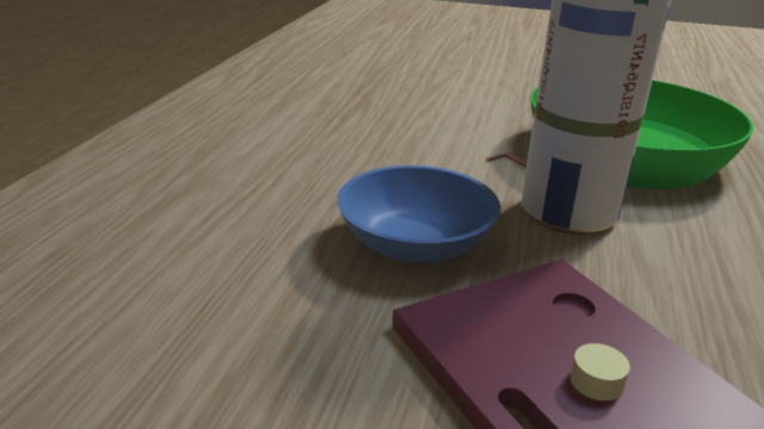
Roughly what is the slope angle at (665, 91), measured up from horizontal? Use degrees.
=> 77°.
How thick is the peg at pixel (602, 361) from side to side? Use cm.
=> 1.9 centimeters.
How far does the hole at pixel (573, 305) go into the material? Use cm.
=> 0.4 centimeters.
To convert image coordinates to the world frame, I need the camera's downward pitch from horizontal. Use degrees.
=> 29°.
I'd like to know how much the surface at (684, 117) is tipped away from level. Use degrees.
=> 62°.
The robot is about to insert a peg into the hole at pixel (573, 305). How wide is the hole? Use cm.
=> 1.8 centimeters.
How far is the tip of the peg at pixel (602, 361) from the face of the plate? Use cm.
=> 1.0 centimeters.
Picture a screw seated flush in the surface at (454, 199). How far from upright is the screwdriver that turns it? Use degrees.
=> 53°.
